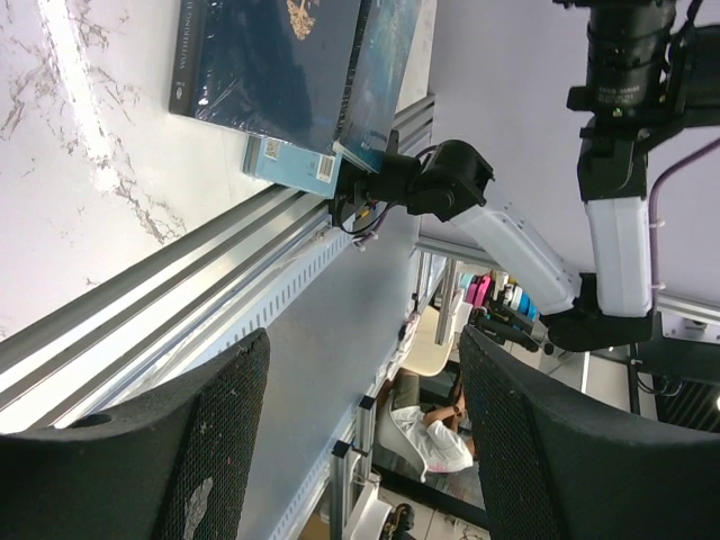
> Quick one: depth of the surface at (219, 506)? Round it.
Around 0.10 m.
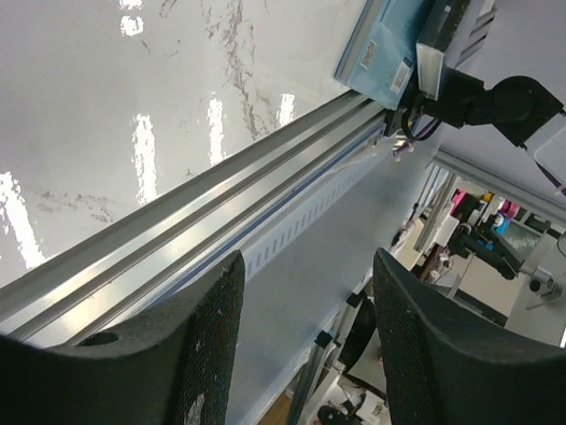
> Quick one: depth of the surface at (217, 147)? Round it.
Around 0.24 m.
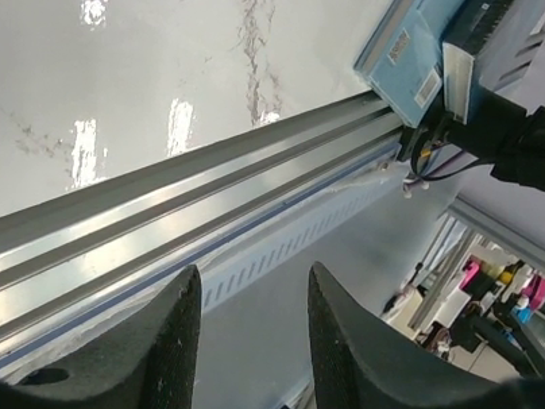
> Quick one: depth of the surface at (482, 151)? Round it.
Around 0.51 m.
